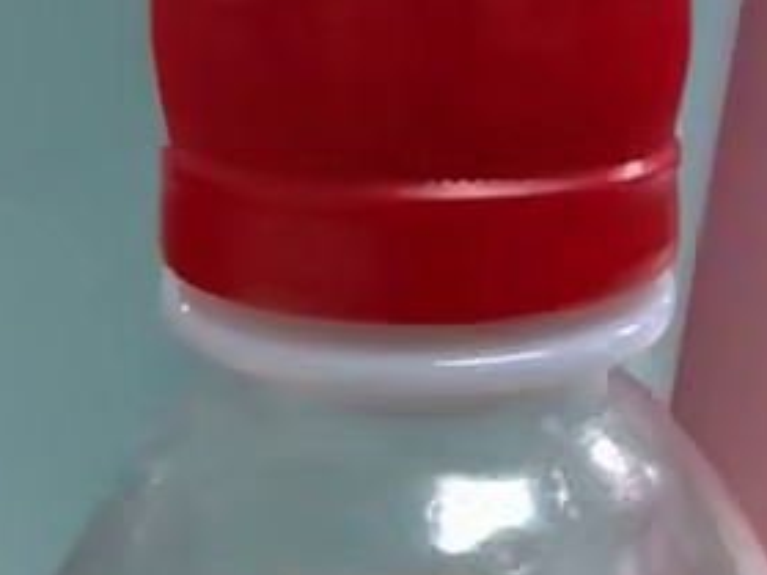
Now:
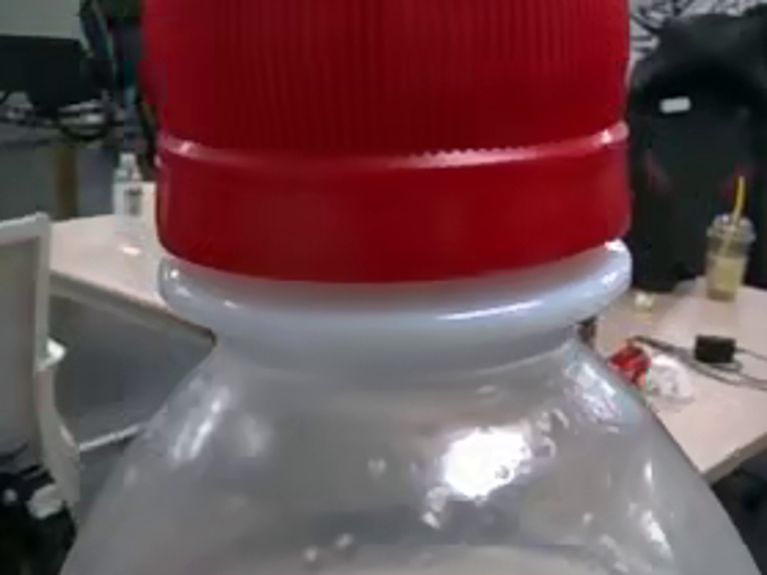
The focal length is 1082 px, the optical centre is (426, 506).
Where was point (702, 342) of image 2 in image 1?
out of view
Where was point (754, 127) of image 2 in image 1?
out of view
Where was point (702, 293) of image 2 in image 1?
out of view
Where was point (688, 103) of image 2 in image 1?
out of view
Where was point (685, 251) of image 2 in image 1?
out of view
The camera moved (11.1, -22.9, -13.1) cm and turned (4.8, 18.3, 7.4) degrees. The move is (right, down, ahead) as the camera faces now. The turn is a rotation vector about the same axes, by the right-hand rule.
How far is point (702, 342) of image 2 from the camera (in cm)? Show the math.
Same point in image 1: out of view, so can't triangulate
Estimated depth ~ 190.1 cm
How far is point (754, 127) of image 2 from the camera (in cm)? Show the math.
Same point in image 1: out of view, so can't triangulate
Estimated depth ~ 298.0 cm
